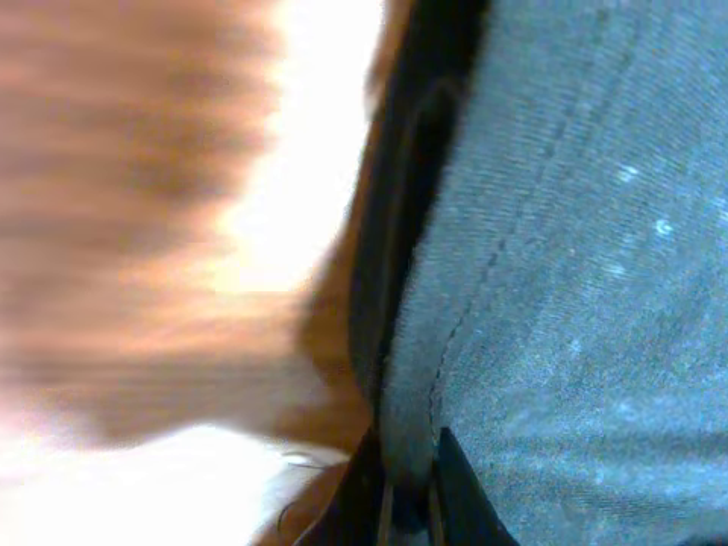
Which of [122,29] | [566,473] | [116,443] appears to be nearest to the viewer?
[122,29]

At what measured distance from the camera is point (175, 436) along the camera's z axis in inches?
3.40

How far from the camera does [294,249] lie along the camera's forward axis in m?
0.08

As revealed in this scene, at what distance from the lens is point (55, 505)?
87 millimetres

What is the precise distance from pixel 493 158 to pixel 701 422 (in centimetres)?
8.4

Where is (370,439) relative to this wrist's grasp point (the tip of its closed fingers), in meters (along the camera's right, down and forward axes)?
(-0.007, -0.005, -0.010)

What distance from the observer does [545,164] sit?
0.253 feet

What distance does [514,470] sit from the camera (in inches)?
4.14

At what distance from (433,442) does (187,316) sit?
46 mm

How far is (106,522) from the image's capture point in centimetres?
9.1

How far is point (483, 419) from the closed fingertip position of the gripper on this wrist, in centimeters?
1.6

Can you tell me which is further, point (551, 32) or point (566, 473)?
point (566, 473)

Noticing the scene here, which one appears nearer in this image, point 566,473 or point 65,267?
point 65,267

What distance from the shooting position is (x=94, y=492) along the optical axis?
0.288ft

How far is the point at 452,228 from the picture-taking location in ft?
0.26

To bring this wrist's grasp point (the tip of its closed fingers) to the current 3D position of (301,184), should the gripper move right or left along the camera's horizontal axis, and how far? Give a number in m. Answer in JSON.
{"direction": "left", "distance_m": 0.017}

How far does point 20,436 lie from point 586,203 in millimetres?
98

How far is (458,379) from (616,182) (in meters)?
0.04

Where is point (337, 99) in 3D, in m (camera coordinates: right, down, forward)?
(-0.003, -0.024, 0.069)

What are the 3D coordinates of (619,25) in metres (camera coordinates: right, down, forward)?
(0.038, -0.037, 0.070)

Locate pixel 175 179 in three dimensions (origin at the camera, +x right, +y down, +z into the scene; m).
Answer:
(-0.026, -0.013, 0.070)

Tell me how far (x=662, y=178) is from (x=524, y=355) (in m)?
0.04

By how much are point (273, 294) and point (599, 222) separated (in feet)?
0.18

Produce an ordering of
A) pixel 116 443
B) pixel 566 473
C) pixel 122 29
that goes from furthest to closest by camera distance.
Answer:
1. pixel 566 473
2. pixel 116 443
3. pixel 122 29

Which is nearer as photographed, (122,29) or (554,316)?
(122,29)

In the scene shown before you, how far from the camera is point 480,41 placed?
68mm
